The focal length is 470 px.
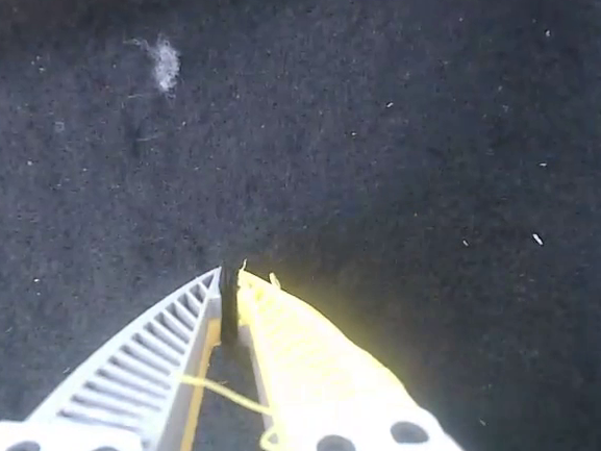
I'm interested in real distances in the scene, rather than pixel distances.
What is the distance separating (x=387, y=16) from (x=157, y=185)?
0.083m

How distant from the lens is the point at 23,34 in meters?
0.139

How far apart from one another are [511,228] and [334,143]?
0.054m

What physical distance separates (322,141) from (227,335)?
6.0cm

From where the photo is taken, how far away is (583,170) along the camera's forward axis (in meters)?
0.134

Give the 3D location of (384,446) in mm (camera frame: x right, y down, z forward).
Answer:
(13, 33, 73)

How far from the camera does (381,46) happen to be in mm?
136

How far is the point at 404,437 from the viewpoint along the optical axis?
78mm

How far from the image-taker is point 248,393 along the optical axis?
0.130 m

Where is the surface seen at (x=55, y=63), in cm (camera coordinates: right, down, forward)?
(-7.3, -4.9, 13.8)

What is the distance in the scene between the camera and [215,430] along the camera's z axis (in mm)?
133

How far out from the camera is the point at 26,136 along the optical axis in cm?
13.7

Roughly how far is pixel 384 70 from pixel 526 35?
40mm

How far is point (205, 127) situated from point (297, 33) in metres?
0.038

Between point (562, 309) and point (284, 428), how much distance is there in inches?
3.62

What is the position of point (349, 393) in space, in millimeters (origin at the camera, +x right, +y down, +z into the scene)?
(8, 29, 84)

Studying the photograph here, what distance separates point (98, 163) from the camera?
0.136 metres

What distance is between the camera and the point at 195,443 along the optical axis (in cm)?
13.3
